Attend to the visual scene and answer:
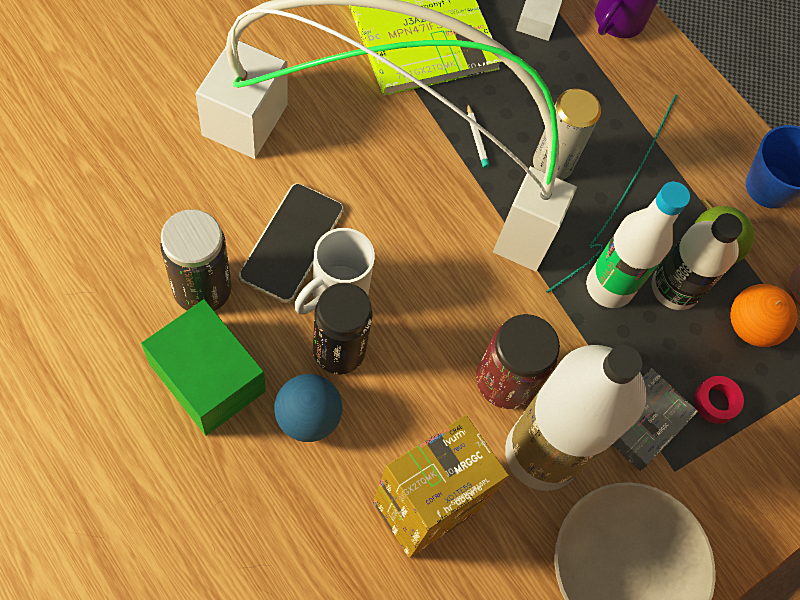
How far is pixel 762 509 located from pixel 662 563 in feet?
0.459

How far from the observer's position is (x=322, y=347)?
1.110m

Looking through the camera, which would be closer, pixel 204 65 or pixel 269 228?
pixel 269 228

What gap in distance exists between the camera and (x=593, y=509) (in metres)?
1.117

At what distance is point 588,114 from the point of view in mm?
1184

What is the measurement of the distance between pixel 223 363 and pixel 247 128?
0.295 metres

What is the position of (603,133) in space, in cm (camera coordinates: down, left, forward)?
(-21.7, -26.5, 133.7)

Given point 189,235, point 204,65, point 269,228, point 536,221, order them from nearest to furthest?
point 189,235 → point 536,221 → point 269,228 → point 204,65

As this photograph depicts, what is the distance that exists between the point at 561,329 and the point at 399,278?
20.3cm

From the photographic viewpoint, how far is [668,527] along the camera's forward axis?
44.08 inches

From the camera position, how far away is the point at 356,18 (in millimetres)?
1355

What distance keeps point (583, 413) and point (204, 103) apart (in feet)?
1.927

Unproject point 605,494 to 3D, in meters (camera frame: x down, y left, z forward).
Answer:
(0.210, -0.222, 1.109)

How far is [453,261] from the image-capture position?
1.245 m

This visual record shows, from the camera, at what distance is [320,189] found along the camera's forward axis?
4.150 feet

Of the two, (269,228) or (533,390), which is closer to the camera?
(533,390)

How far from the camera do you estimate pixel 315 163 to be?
50.33 inches
